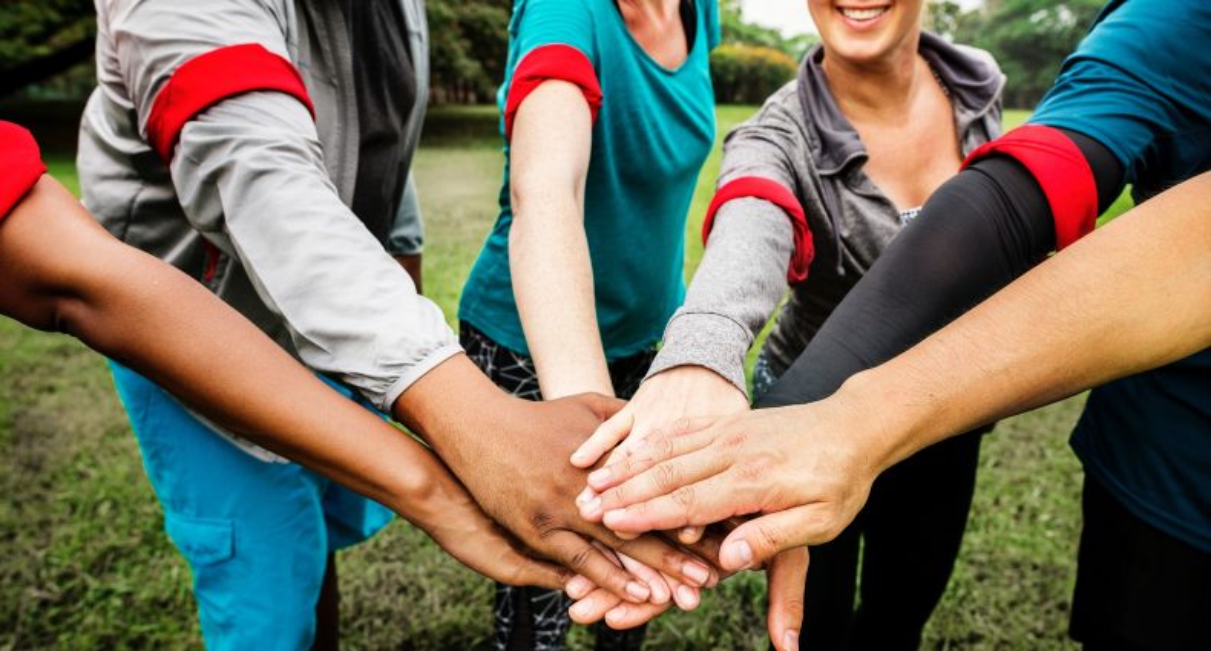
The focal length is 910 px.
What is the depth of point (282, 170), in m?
0.798
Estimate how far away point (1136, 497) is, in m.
0.865
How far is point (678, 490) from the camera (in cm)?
77.9
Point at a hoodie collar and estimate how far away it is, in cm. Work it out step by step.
Position in the image: (845, 138)
Edges: (807, 123), (1000, 71)
Apparent size = √((1000 − 807)² + (123 − 71)²) = 200 px
Actual size ≈ 24.6 cm
Depth = focal length × actual size ÷ apparent size = 910 × 24.6 ÷ 200 = 111.9 cm
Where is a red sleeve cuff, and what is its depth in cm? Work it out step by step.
Position in the image: (218, 88)
Edges: (147, 118), (285, 60)
Apparent size = √((285 − 147)² + (118 − 60)²) = 150 px
Actual size ≈ 13.1 cm
Depth = focal length × actual size ÷ apparent size = 910 × 13.1 ÷ 150 = 79.5 cm
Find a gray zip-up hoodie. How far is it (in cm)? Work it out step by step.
Position in the image: (827, 204)
Edges: (649, 376), (952, 45)
Apparent size = √((952 − 649)² + (376 − 45)²) = 449 px
Actual size ≈ 51.1 cm
Depth = focal length × actual size ÷ apparent size = 910 × 51.1 ÷ 449 = 103.6 cm
